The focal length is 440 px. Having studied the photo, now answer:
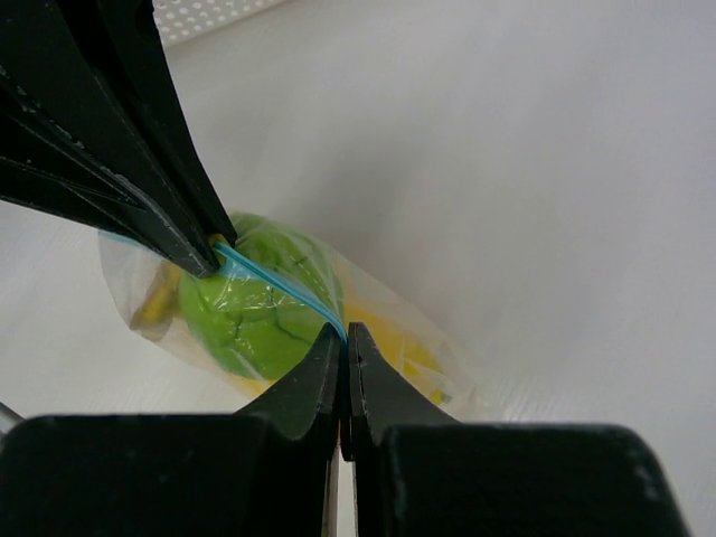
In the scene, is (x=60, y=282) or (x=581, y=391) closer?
(x=581, y=391)

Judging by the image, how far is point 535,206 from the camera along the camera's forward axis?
0.314 metres

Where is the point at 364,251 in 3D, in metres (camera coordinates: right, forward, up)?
(0.005, 0.323, 0.015)

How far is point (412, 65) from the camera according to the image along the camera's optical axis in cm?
34.9

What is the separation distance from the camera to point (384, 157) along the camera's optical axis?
0.336 metres

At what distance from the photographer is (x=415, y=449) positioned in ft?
0.107

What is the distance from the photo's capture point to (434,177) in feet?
1.075

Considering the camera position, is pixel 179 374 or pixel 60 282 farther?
pixel 60 282

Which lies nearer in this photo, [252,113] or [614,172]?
[614,172]

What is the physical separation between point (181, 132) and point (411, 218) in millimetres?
213

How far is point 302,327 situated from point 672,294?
0.865 feet

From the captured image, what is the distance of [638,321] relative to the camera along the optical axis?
11.38 inches

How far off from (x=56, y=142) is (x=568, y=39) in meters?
0.361

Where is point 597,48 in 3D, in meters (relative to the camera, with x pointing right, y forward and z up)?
(0.184, 0.333, 0.172)

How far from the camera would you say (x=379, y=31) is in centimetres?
35.9

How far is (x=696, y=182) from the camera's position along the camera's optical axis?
303mm

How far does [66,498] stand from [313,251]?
15.3 centimetres

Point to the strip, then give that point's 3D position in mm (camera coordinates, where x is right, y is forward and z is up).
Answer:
(276, 282), at (-28, 154, -4)
